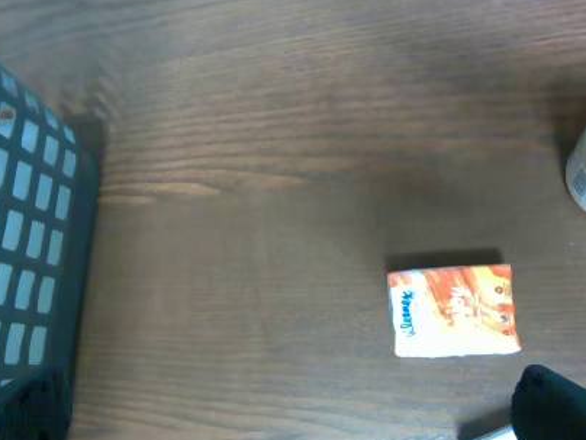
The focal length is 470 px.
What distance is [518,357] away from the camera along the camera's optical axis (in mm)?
291

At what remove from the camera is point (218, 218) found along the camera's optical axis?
37.9cm

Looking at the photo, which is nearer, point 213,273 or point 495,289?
point 495,289

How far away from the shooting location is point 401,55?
1.239 ft

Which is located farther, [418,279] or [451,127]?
[451,127]

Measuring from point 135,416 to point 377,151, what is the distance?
0.884ft

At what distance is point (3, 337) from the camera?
299 mm

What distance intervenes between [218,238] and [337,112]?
13.8cm

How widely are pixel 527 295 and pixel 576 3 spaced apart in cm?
22.3

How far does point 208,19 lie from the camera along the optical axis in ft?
1.471

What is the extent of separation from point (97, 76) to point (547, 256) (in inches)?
16.80

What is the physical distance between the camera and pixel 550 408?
0.083m

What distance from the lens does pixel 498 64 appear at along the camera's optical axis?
0.353 metres

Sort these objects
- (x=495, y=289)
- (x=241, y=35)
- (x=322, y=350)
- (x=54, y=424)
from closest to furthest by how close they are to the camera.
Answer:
(x=54, y=424)
(x=495, y=289)
(x=322, y=350)
(x=241, y=35)

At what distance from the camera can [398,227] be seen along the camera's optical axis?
33.6cm

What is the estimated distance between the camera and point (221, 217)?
379mm

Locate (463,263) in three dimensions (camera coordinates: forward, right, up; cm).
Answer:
(31.6, 11.4, -2.9)

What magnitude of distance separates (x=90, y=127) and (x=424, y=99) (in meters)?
0.306

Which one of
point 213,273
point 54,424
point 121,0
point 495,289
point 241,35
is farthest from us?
point 121,0

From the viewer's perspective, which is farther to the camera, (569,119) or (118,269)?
(118,269)

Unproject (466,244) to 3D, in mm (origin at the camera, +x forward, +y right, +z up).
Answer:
(319, 117, -17)

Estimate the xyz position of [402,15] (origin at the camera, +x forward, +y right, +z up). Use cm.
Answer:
(38.9, 9.0, 16.8)

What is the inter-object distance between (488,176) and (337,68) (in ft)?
0.493
